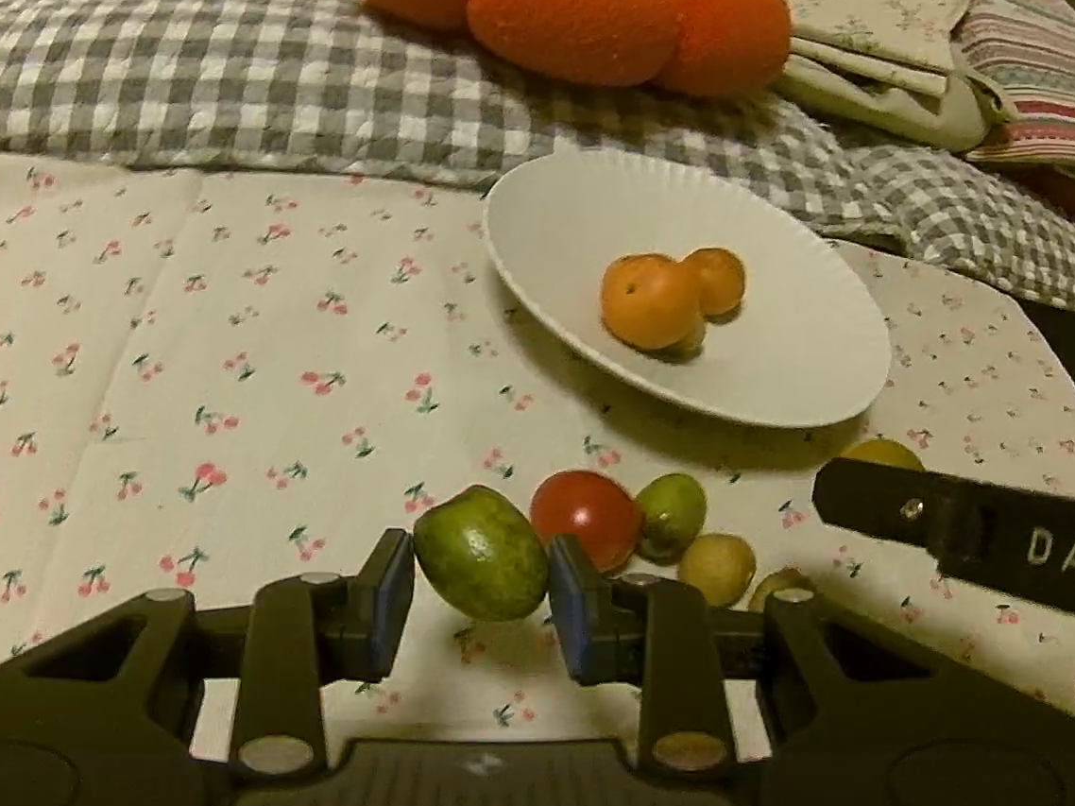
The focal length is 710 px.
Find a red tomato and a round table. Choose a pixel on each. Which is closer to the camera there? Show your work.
Red tomato: pixel (583, 510), depth: about 22.2 cm
Round table: pixel (112, 351), depth: about 26.7 cm
Comparison: 22.2 < 26.7
Closer: red tomato
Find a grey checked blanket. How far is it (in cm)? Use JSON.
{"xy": [161, 60], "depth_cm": 35.7}
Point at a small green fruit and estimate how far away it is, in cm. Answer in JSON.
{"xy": [670, 515], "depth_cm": 23.9}
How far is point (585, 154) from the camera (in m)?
0.39
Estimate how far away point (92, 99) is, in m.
0.34
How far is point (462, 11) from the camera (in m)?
0.38
